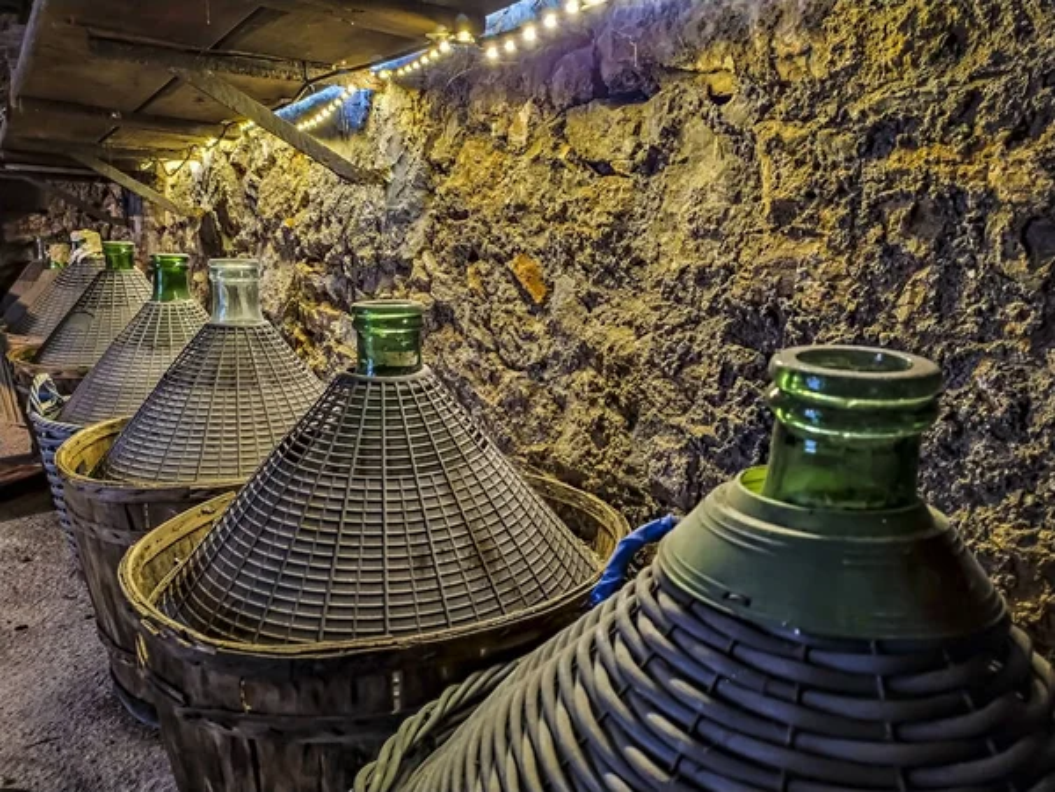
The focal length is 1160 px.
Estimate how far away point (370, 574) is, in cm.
111.3
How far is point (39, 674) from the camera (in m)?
1.83
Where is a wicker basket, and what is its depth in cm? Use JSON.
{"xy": [115, 535], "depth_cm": 147.8}
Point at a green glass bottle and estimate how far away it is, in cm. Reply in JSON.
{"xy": [836, 513], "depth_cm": 69.0}
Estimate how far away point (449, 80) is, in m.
1.69
